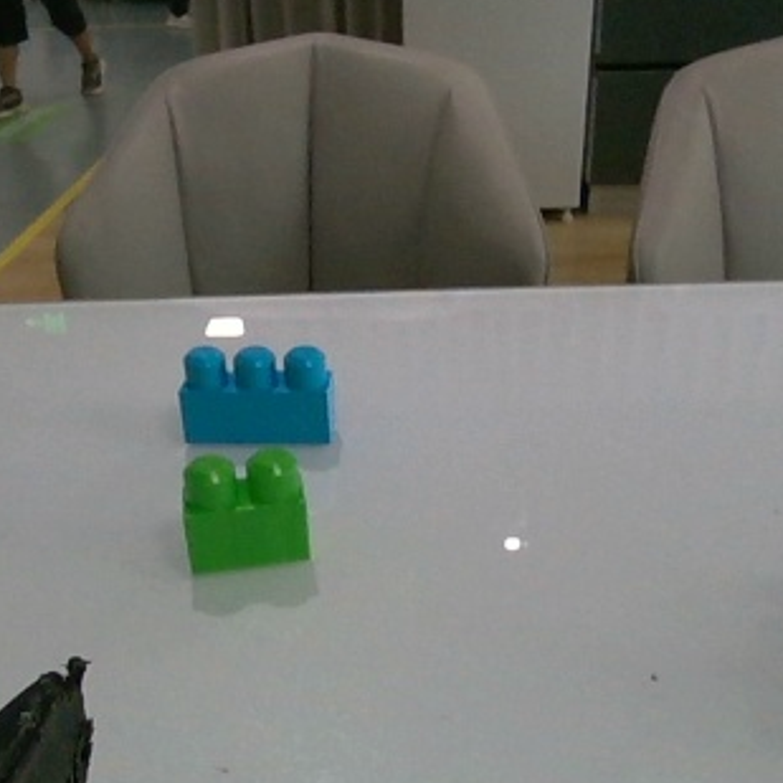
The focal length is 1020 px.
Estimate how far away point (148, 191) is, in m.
1.033
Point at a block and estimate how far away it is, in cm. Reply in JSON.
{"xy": [244, 404], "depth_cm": 63.7}
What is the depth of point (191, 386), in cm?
63.4
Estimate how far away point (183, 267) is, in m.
1.076
